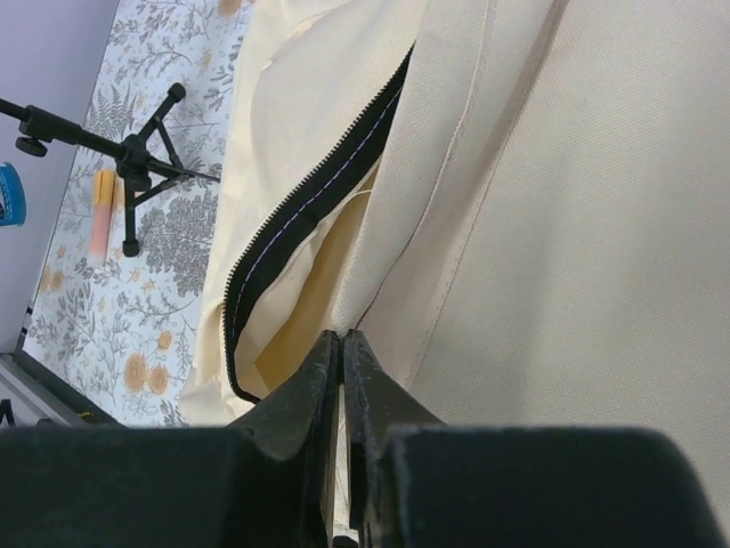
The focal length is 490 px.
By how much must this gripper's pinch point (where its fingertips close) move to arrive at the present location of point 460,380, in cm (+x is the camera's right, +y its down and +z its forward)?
(5.0, 2.9, 7.8)

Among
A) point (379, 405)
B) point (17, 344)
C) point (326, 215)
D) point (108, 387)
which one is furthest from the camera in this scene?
point (17, 344)

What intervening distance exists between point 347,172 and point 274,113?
109 mm

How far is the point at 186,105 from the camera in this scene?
528 millimetres

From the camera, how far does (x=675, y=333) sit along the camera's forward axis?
0.667 ft

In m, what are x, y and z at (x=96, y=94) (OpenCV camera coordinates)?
(-0.361, -0.241, 0.644)

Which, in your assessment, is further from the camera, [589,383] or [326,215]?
[589,383]

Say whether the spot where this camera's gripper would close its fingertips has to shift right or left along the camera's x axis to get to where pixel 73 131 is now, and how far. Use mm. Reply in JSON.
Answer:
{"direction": "left", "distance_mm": 234}

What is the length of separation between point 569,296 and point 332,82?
0.484 feet

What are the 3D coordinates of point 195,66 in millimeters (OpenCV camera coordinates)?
(-185, -226, 531)

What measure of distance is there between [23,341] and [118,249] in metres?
0.264

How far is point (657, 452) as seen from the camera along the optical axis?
33mm

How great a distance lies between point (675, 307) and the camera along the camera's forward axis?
0.205 m

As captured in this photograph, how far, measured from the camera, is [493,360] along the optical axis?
0.745ft

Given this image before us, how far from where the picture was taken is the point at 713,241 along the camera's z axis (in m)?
0.202

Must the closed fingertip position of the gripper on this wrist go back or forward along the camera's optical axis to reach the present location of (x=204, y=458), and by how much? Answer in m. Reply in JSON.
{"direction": "back", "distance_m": 0.117}

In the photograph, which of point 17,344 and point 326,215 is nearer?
point 326,215

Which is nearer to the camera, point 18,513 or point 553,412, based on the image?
point 18,513

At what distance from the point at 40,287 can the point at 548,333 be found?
26.23 inches

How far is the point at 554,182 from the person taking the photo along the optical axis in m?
0.228

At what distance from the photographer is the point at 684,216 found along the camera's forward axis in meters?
0.207

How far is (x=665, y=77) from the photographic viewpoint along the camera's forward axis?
21.5cm

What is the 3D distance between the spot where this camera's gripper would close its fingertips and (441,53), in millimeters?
98

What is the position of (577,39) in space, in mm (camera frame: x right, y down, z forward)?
(98, -108, 230)

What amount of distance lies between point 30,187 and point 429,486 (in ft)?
2.688

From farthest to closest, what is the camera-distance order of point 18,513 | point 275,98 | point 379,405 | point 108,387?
point 108,387 > point 275,98 > point 379,405 > point 18,513

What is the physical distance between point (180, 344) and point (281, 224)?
13.10 inches
